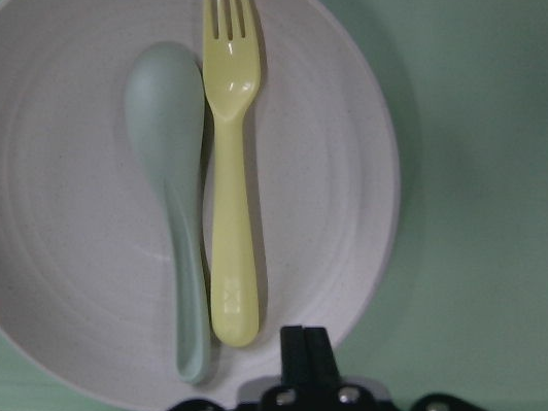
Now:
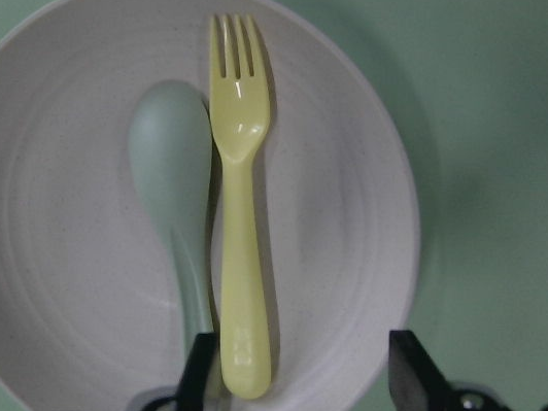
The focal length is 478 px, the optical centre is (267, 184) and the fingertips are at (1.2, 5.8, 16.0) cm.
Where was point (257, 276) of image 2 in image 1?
[246, 228]
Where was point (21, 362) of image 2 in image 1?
[19, 311]
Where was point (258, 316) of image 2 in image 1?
[246, 267]
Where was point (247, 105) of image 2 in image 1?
[238, 65]
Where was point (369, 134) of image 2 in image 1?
[354, 93]
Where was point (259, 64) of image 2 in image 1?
[250, 25]
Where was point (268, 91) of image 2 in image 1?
[258, 51]
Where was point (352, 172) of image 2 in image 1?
[338, 131]
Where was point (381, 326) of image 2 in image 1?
[363, 275]
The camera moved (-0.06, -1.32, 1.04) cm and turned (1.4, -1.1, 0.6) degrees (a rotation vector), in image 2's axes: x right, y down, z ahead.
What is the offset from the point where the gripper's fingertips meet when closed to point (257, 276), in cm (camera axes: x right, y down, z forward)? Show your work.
In image 1: (246, 228)
Lens distortion: small
Corrected for the turn = (246, 228) rotated by (-1.4, 1.1, -0.6) degrees = (256, 240)
Shift in y = 240 - 276 = -36 px
Pixels from centre = 240 - 184 = 56 px
Depth = (focal length * move down - pixels from centre * move ahead) / shift = (478 * (-1.32) - 56 * 1.04) / (-36) = (-630.96 - 58.24) / (-36) = -689.2 / (-36) = 19.1 cm
Right of the camera = (x - centre x) * depth / focal length = (257 - 267) * 19.1 / 478 = -0.4 cm
Down from the camera = (y - centre y) * depth / focal length = (276 - 184) * 19.1 / 478 = 3.7 cm
Offset = (right, down, depth) - fingertips = (-0.4, 3.7, 19.1) - (1.2, 5.8, 16.0) = (-1.6, -2.1, 3.1) cm
Between the fingers? no
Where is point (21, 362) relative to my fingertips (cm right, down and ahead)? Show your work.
In image 1: (19, 311)
Lens distortion: small
Corrected for the turn = (19, 311) rotated by (-1.4, 1.1, -0.6) degrees = (30, 325)
Shift in y = 325 - 362 = -37 px
Pixels from centre = 325 - 184 = 141 px
Depth = (focal length * move down - pixels from centre * move ahead) / shift = (478 * (-1.32) - 141 * 1.04) / (-37) = (-630.96 - 146.64) / (-37) = -777.6 / (-37) = 21.0 cm
Right of the camera = (x - centre x) * depth / focal length = (21 - 267) * 21.0 / 478 = -10.8 cm
Down from the camera = (y - centre y) * depth / focal length = (362 - 184) * 21.0 / 478 = 7.8 cm
Offset = (right, down, depth) - fingertips = (-10.8, 7.8, 21.0) - (1.2, 5.8, 16.0) = (-12.0, 2.0, 5.0) cm
Between the fingers? no
